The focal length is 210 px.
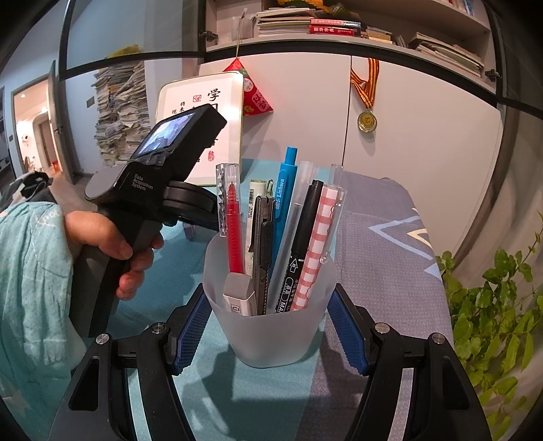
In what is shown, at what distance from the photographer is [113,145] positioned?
1.03 meters

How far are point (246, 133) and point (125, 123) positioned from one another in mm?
828

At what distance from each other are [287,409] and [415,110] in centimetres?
67.6

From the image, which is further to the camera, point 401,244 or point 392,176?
point 392,176

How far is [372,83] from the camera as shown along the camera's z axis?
0.41 metres

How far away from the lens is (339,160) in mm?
595

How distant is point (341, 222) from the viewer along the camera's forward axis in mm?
291

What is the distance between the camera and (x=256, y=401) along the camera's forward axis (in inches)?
4.57

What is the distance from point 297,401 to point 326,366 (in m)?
0.04

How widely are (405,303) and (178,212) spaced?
228 mm

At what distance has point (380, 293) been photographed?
7.56 inches

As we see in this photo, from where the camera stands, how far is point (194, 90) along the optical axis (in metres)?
0.34

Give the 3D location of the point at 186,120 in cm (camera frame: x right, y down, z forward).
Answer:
(-6.7, -9.0, 14.2)

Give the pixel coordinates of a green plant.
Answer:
[491, 305]

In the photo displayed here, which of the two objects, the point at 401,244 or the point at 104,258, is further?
the point at 401,244

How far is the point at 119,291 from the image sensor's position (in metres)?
0.12

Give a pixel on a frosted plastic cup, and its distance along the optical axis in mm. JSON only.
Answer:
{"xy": [271, 335], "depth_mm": 98}

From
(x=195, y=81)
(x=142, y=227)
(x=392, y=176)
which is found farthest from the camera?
(x=392, y=176)

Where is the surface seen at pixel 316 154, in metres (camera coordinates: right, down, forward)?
(0.146, -0.243, 0.612)
